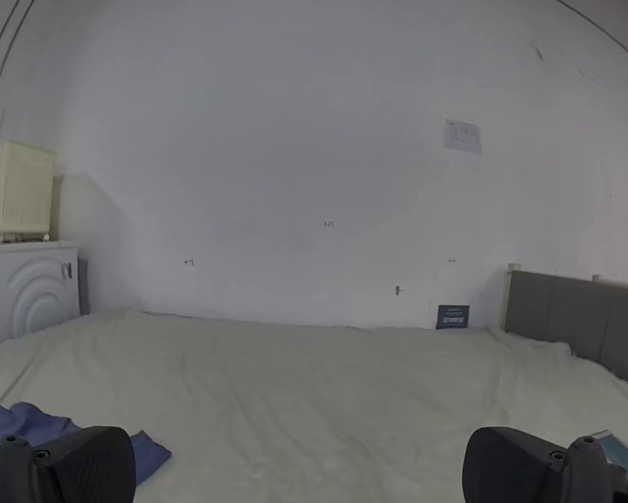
**If you measured straight from the surface at [241, 50] to the surface at [467, 405] with a ruler, what would you get?**
1.76 m

**camera to the surface at [200, 149] distance pls**
1.32 m

**the depth at the surface at [487, 479]?**
0.06 m

**What's the 3D distance the surface at [238, 112] to the surface at [427, 203]?**
1.00 m

**What's the 3D distance the surface at [487, 479] to the surface at [200, 149]?**
1.51 m

